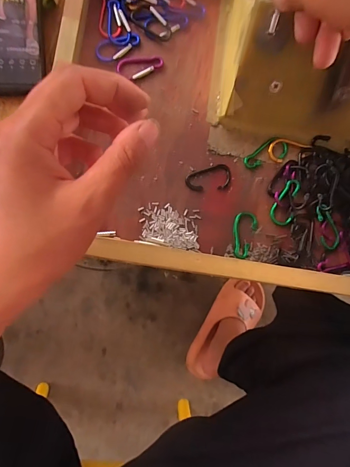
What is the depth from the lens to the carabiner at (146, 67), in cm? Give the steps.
Edges: (116, 67), (163, 65)
Physical size across the view ≈ 4.5 cm
Size in the image = √((163 − 116)² + (67 − 65)²) = 47 px
Focal length ≈ 340 px
Distance = focal length × physical size ÷ size in the image = 340 × 4.5 ÷ 47 = 32.6 cm
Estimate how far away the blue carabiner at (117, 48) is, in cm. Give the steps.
Edges: (95, 54), (140, 42)
Physical size across the view ≈ 4.4 cm
Size in the image = √((140 − 95)² + (54 − 42)²) = 47 px
Distance = focal length × physical size ÷ size in the image = 340 × 4.4 ÷ 47 = 31.8 cm
